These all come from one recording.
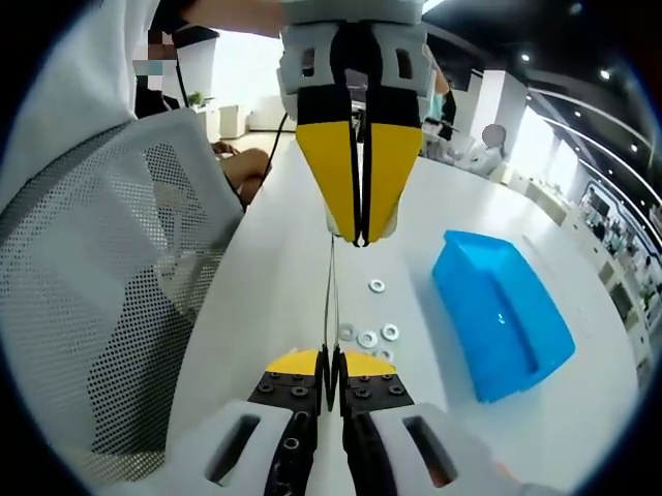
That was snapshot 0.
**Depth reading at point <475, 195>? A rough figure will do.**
Roughly 50 cm.

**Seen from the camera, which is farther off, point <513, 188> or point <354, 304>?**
Point <513, 188>.

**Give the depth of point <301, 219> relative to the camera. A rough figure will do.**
Roughly 27 cm.

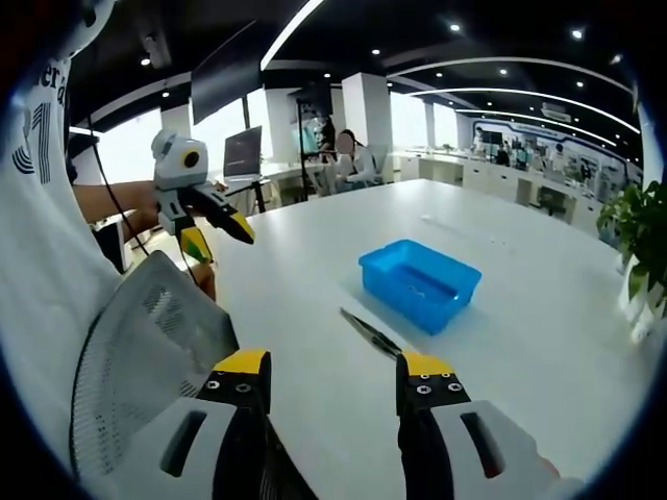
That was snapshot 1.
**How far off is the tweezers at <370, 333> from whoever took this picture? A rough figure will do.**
Roughly 28 cm.

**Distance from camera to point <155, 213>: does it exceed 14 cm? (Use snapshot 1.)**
Yes.

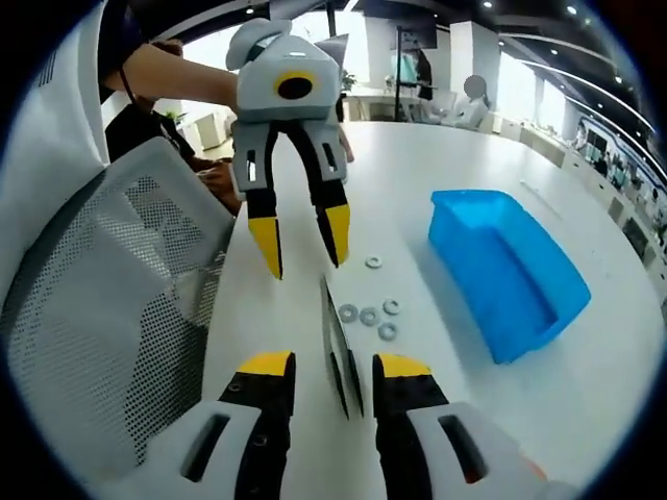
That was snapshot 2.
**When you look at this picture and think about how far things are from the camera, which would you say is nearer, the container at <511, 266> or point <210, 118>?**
The container at <511, 266>.

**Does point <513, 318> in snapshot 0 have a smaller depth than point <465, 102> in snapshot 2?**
Yes.

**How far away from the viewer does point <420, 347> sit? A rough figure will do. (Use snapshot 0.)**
Roughly 15 cm.

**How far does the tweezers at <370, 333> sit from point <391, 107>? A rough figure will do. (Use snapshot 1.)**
Roughly 490 cm.

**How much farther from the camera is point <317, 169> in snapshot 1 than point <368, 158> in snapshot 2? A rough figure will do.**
193 cm.

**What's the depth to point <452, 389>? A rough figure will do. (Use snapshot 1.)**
Roughly 7 cm.

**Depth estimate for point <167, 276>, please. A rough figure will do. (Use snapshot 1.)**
Roughly 24 cm.

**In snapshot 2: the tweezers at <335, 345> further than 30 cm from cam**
No.

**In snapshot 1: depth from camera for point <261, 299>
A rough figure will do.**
Roughly 36 cm.

